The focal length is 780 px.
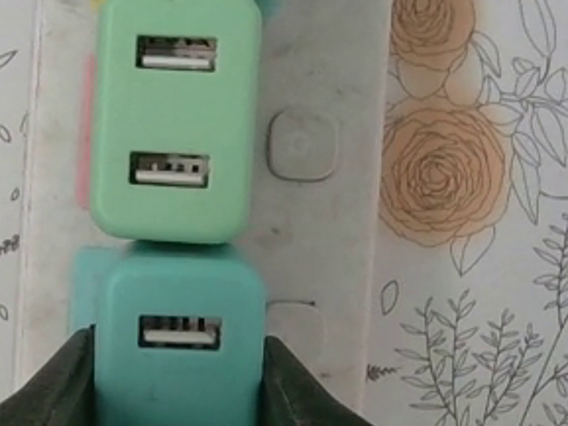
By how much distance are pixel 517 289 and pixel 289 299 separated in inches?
3.01

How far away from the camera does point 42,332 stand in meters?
0.16

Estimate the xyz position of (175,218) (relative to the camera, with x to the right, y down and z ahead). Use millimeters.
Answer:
(-17, 1, 121)

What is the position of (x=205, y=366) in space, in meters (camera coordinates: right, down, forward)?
(-0.012, 0.024, 0.119)

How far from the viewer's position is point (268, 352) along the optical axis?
0.13 meters

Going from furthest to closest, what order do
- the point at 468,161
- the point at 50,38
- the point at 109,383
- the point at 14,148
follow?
1. the point at 468,161
2. the point at 14,148
3. the point at 50,38
4. the point at 109,383

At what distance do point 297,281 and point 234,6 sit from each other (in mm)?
74

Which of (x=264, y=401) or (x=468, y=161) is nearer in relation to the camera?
(x=264, y=401)

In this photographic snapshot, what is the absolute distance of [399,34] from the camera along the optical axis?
0.21 m

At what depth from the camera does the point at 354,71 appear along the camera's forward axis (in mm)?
179

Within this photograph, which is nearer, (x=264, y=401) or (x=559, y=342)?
(x=264, y=401)

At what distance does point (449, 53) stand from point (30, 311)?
0.422 ft

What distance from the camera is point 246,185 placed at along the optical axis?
0.404 ft

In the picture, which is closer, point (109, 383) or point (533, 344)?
point (109, 383)

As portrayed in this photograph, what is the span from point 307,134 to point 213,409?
7.8 cm

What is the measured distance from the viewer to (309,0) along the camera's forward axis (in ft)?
0.58

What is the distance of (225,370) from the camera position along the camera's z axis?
119mm

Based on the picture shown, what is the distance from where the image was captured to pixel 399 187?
0.21 m

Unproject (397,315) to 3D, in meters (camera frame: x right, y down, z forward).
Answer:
(0.030, 0.028, 0.215)

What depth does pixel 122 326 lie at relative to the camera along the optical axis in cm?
11.8

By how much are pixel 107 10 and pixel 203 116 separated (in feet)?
0.07

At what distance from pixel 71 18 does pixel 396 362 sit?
0.12 m

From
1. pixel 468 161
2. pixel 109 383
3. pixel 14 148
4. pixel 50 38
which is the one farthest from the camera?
pixel 468 161
